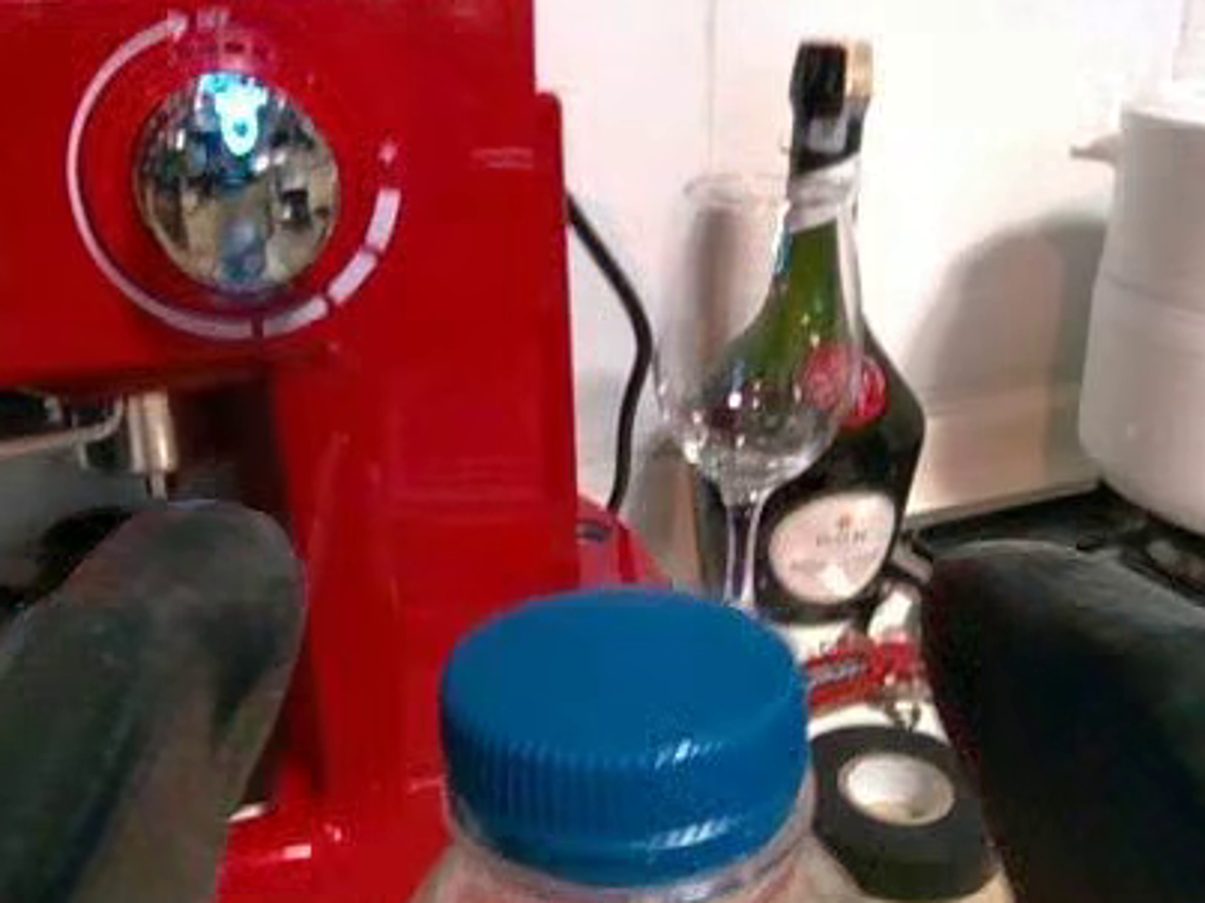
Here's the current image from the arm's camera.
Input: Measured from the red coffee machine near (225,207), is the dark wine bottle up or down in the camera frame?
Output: Down.
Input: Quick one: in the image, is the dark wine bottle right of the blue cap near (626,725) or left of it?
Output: Right.
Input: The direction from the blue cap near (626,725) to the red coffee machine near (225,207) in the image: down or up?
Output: Up.
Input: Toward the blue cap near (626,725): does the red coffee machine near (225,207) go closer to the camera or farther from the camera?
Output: Closer.
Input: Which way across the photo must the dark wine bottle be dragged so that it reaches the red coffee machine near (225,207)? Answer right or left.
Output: Left.
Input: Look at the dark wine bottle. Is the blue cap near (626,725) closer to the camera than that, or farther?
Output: Closer.
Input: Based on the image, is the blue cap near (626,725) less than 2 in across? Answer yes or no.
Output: Yes.
